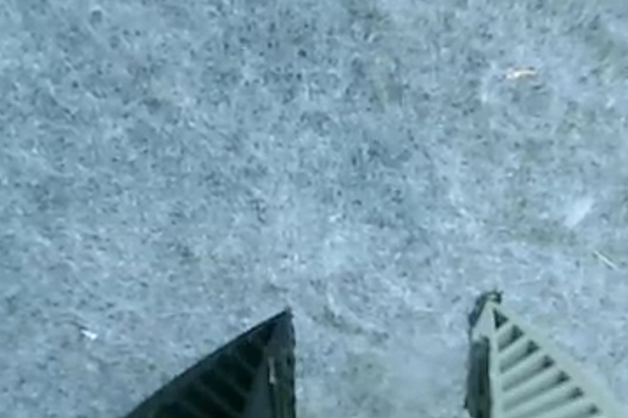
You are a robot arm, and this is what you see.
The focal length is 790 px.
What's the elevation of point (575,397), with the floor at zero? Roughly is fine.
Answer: 41 mm
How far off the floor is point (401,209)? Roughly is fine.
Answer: 0 mm
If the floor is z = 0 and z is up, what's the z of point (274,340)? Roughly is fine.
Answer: 20 mm
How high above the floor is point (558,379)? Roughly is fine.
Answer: 38 mm
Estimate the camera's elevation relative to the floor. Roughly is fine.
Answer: 138 mm
